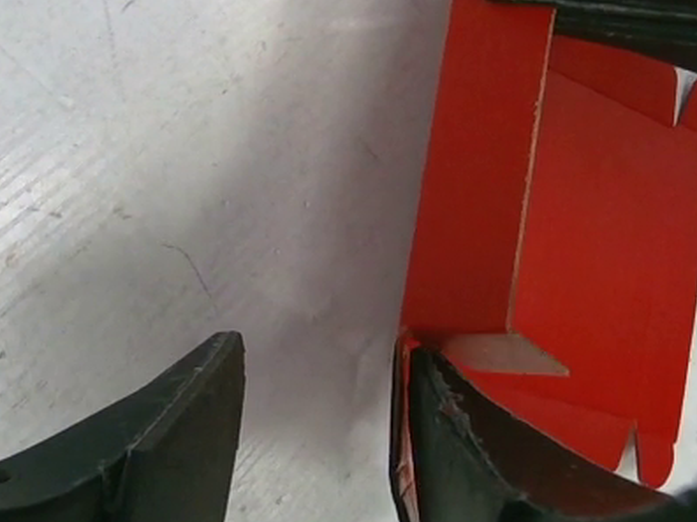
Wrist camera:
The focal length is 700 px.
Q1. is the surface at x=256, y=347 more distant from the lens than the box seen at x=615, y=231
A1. No.

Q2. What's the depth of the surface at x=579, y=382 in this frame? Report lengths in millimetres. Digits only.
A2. 250

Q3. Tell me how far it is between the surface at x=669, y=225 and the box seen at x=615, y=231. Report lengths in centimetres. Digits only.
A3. 2.8

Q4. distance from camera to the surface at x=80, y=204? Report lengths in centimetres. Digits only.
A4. 19.0

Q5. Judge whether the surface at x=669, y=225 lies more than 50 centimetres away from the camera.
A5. No.

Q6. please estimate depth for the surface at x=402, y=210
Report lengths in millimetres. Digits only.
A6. 228

